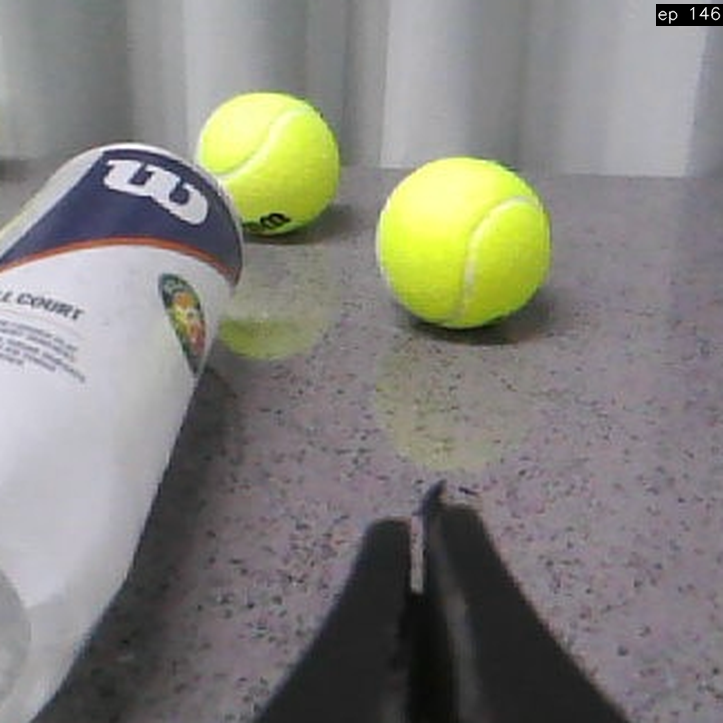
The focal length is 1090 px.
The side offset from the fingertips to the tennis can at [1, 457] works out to 0.08 m to the left.
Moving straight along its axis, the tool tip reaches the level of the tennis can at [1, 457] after 0.08 m.
